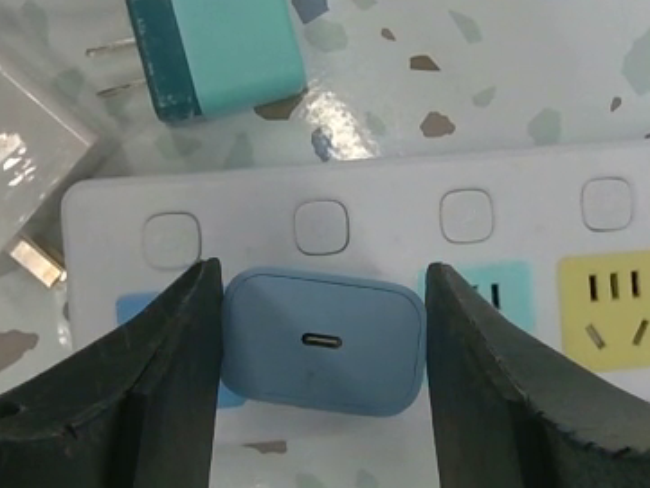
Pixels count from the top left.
Compute the norm of the vector from the surface at column 189, row 29 to the surface at column 303, row 155.
2.1 inches
Straight-line distance, the surface at column 303, row 89 to the surface at column 571, row 69?
3.5 inches
Is the distance from the camera to the surface at column 189, row 29 greater than the distance to the surface at column 571, row 69? Return a boolean.
False
what is distance of the surface at column 343, row 99 to the camera
9.0 inches
